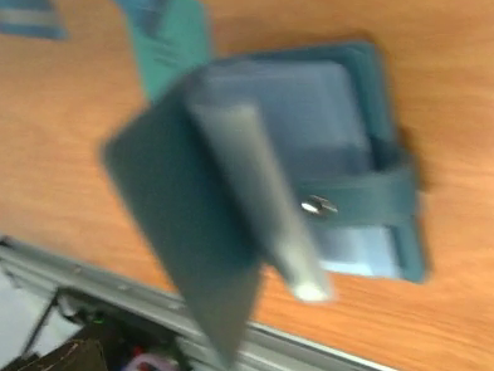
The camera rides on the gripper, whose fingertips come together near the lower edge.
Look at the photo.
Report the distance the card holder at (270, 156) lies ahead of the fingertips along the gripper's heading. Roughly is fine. 9 cm
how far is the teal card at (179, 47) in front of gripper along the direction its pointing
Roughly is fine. 15 cm
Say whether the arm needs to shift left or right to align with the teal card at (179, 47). left
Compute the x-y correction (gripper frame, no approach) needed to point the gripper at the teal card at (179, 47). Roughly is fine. 6 cm left, 3 cm up
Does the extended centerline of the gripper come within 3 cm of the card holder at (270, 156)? yes
